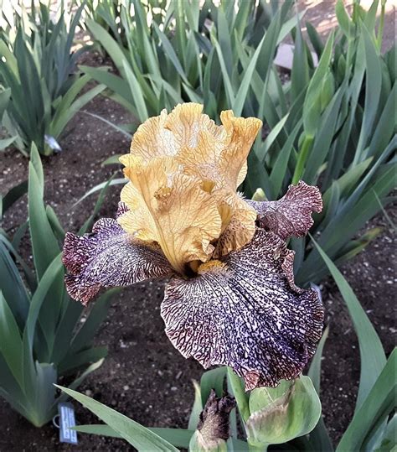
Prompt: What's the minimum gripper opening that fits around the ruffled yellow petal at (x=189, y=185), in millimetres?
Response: Roughly 59 millimetres.

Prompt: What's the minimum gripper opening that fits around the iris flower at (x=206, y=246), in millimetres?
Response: Roughly 135 millimetres.

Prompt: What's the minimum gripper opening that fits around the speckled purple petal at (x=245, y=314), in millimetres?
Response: Roughly 80 millimetres.

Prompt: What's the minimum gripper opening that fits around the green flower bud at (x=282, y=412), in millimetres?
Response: Roughly 40 millimetres.

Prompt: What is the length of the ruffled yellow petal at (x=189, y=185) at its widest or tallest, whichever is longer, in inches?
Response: Roughly 3.5 inches.

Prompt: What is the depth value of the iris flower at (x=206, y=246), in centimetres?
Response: Roughly 41.7 centimetres.

